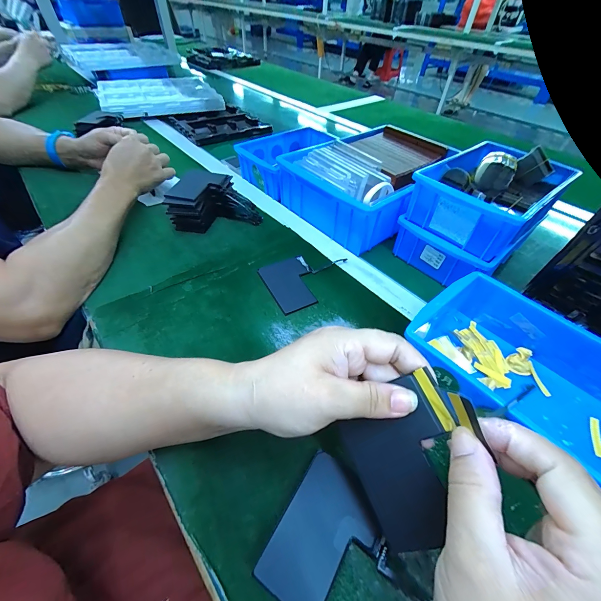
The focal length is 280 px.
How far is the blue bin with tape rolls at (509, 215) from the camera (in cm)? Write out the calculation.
Opposite edges: (413, 174), (542, 219)
Physical size ≈ 17.7 cm
Size in pixels = sqrt((542 - 413)^2 + (219 - 174)^2) = 137 px
Distance from the camera = focal length * physical size / size in pixels = 280 * 17.7 / 137 = 36.2 cm
